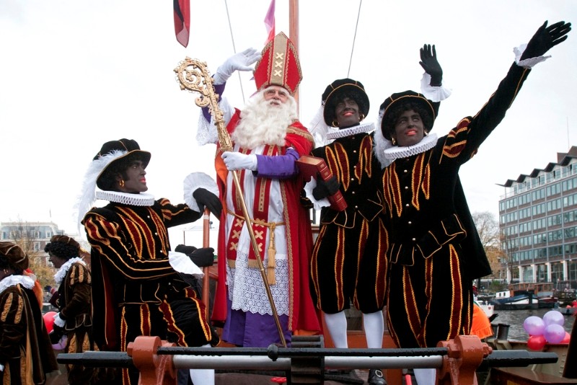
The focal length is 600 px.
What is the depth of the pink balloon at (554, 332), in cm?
608.6
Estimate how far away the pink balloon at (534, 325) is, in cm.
626.2
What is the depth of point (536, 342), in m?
6.215
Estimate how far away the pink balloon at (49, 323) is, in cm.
736.3
